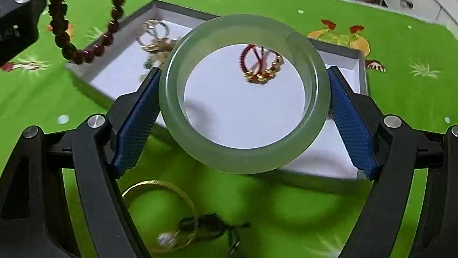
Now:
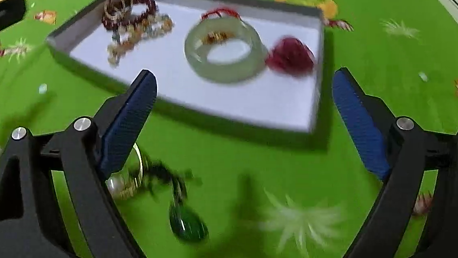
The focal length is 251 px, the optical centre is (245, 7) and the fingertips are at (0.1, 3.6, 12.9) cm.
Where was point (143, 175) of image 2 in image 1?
[198, 228]
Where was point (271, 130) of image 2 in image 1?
[318, 177]
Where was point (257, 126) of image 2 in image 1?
[304, 173]
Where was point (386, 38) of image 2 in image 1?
[413, 80]
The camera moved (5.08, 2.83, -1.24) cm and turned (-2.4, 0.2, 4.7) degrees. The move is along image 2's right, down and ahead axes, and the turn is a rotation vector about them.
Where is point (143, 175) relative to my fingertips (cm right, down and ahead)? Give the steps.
Same point in image 1: (198, 228)
Lens distortion: too large to triangulate
Depth by eye ≈ 14.1 cm
Right of the camera ≈ -7.4 cm
Down from the camera ≈ 12.3 cm
From the fingertips = (right, down, depth) − fingertips = (-7.4, 12.3, 14.1) − (0.1, 3.6, 12.9) = (-7.5, 8.7, 1.2) cm
If I closed now, would that point be between the fingertips? no
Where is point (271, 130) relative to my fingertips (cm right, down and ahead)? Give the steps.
Same point in image 1: (318, 177)
Lens distortion: too large to triangulate
Depth by eye ≈ 15.7 cm
Right of the camera ≈ 1.8 cm
Down from the camera ≈ 8.4 cm
From the fingertips = (right, down, depth) − fingertips = (1.8, 8.4, 15.7) − (0.1, 3.6, 12.9) = (1.7, 4.8, 2.8) cm
If I closed now, would that point be between the fingertips? no
